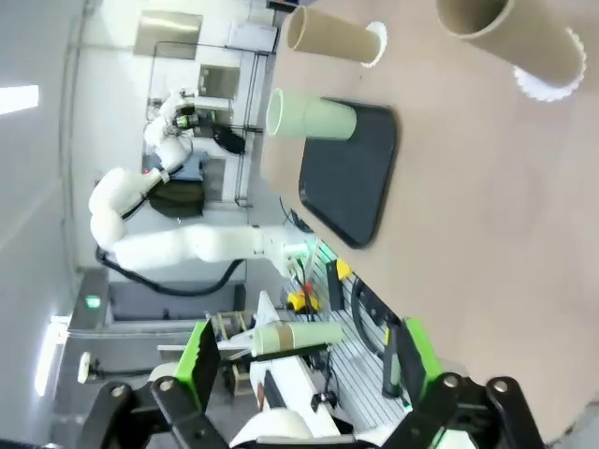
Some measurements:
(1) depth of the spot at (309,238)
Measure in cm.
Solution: 112.4 cm.
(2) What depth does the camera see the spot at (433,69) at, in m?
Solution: Roughly 0.430 m.
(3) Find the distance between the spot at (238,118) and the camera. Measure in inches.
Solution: It's 164.6 in away.
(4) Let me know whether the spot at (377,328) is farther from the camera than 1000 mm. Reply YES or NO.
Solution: NO
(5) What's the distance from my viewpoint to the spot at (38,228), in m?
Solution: 2.823 m, roughly.
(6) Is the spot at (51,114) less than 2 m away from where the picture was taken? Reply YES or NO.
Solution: NO
